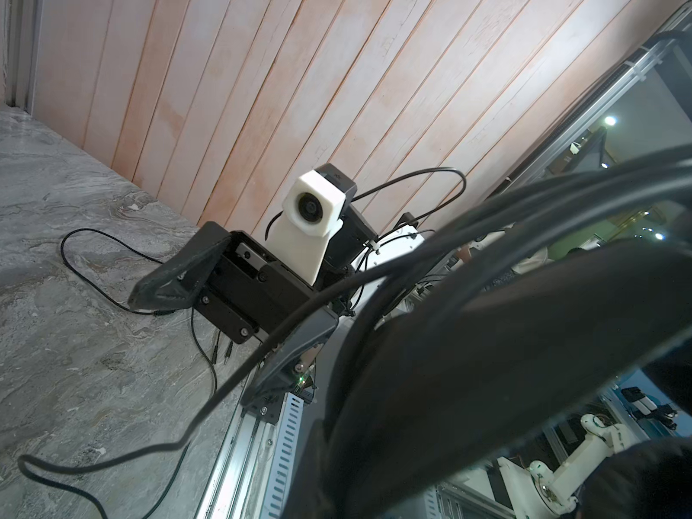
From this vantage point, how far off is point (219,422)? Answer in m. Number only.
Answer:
0.48
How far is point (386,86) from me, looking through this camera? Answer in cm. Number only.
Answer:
65
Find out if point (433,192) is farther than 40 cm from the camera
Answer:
yep
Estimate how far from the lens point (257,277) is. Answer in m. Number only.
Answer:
0.23
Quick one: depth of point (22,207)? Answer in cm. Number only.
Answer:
50
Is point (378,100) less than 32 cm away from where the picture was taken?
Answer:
nope
